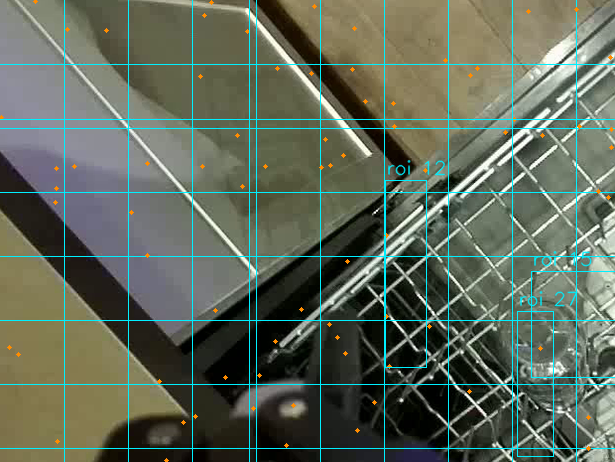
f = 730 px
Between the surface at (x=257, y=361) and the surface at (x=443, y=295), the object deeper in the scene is the surface at (x=443, y=295).
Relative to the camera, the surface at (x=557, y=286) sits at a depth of 72.8 centimeters.
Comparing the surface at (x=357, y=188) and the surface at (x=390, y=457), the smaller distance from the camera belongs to the surface at (x=390, y=457).
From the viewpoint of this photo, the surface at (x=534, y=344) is 59.4 centimeters away.
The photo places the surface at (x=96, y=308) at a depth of 49.2 centimeters.
